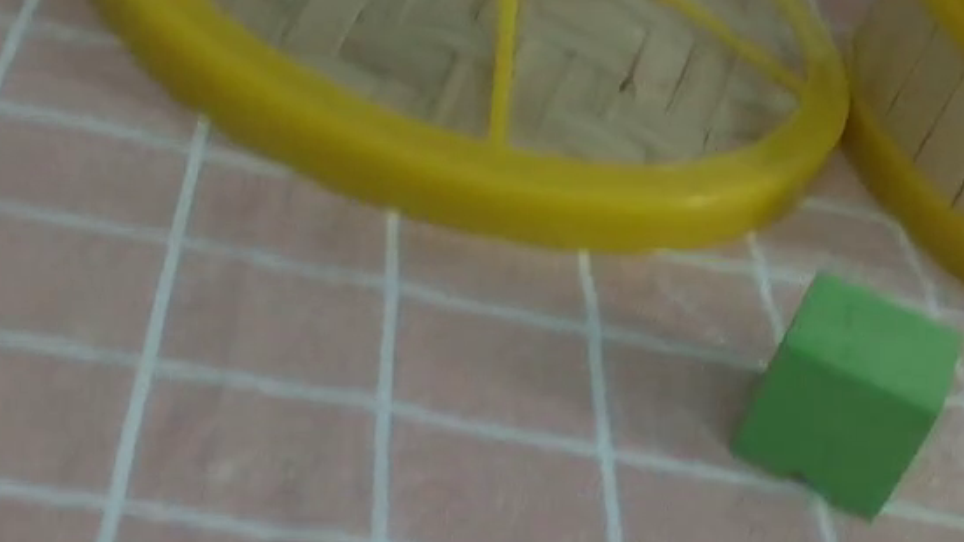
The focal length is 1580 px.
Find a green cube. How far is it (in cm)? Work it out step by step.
Pixel: (845, 392)
Edges: (803, 484), (898, 305)
Size in the image = sqrt((898 - 803)^2 + (484 - 305)^2) = 203 px
Physical size: about 4.4 cm
Distance = focal length * physical size / size in the image = 1580 * 4.4 / 203 = 34.2 cm
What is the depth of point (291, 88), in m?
0.38
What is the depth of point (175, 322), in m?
0.33
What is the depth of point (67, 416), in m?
0.30
